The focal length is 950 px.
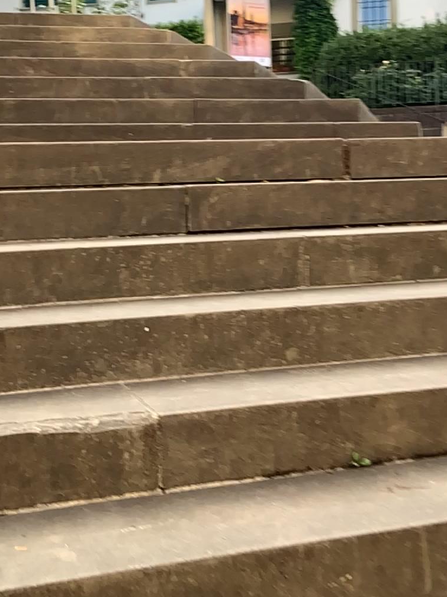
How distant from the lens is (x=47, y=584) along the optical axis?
151 centimetres

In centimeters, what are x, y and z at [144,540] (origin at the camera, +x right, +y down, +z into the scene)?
(-13, 39, 162)

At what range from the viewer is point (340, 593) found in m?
1.66

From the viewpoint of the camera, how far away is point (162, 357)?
7.42 feet

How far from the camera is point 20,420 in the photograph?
1.89 m

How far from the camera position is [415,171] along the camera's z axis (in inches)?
130

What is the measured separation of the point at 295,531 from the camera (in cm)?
164

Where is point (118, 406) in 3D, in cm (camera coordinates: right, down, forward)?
(-21, 22, 197)

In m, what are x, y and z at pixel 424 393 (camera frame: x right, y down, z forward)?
(0.43, 0.20, 2.07)

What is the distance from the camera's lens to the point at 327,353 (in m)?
2.27

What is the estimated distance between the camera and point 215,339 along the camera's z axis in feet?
7.60

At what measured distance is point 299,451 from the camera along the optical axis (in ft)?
6.54
